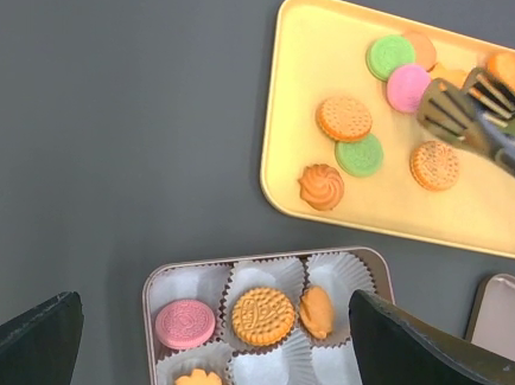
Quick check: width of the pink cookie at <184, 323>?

About 4.3 cm.

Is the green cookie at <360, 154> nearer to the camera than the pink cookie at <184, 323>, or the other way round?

The pink cookie.

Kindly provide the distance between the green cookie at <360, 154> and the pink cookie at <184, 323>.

About 22.1 cm.

